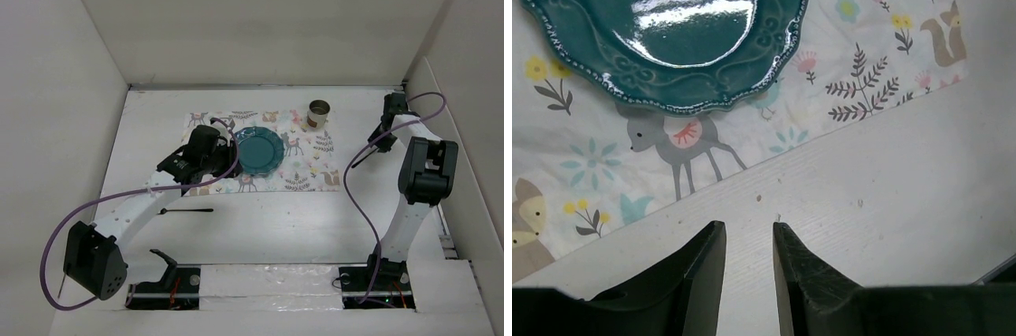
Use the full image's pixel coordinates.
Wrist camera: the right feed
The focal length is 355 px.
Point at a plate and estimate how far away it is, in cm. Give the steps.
Pixel: (677, 30)
Edges: (549, 41), (798, 41)
Span in pixels = 798 - 549 = 249 px
Real span ~ 17.8 cm
Depth = focal length * real span / span in pixels = 355 * 17.8 / 249 = 25.4 cm
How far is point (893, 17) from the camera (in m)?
0.34
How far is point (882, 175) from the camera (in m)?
0.36
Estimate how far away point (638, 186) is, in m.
0.27
